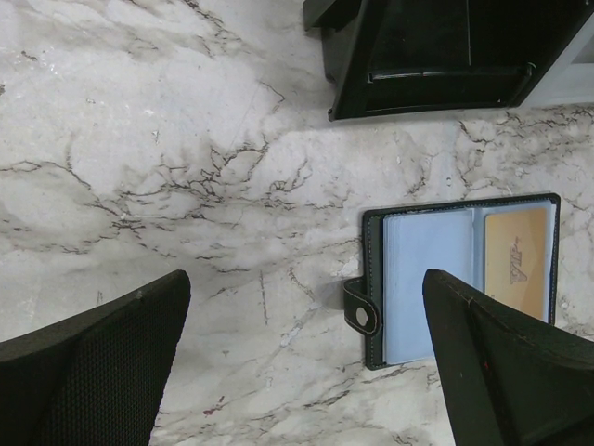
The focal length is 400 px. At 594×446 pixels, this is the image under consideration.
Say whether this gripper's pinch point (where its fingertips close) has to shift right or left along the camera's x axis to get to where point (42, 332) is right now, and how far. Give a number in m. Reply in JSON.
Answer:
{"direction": "left", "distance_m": 0.058}

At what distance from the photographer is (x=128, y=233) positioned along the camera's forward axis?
0.679 ft

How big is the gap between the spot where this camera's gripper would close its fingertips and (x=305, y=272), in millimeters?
88

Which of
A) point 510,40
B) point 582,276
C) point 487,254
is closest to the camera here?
point 510,40

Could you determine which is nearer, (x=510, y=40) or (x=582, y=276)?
(x=510, y=40)

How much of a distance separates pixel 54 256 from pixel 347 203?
0.504 feet

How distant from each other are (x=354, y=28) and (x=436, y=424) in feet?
0.87

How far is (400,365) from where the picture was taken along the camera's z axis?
0.27m

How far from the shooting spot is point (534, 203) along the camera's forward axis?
268mm

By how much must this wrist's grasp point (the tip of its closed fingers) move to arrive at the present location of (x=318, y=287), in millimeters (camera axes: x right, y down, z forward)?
(10, 18, 92)

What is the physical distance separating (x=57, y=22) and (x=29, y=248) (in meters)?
0.10

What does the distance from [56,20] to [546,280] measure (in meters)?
0.33

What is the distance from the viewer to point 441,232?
249 mm

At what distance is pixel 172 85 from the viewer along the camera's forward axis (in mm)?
204

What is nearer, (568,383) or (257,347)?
(568,383)

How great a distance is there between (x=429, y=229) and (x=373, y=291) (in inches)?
2.06

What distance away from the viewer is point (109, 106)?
0.648 feet

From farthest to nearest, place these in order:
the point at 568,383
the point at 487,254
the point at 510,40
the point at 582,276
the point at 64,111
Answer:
the point at 582,276 → the point at 487,254 → the point at 510,40 → the point at 64,111 → the point at 568,383

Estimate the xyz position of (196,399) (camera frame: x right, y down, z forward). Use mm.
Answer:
(-56, 99, 228)

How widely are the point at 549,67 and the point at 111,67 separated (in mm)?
221

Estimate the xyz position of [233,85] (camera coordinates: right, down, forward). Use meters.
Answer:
(-0.033, -0.071, 0.212)

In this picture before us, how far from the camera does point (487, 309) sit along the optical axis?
0.10 meters

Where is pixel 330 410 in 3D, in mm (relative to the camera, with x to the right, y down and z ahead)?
(22, 120, 254)

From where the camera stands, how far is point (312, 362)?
0.805 ft

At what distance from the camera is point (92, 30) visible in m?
0.19

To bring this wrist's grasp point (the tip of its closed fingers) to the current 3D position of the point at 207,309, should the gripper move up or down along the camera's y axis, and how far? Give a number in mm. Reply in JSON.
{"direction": "down", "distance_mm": 27}
